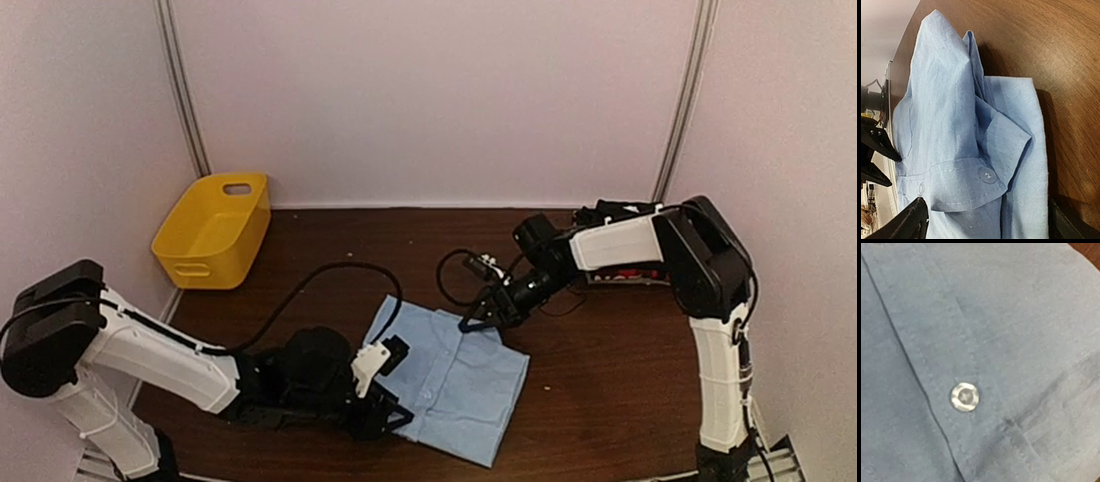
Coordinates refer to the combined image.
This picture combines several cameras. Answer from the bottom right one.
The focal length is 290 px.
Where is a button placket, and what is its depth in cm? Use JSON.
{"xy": [936, 319], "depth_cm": 12.6}
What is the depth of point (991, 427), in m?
0.115
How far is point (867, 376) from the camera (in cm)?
11.2
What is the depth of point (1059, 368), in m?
0.135
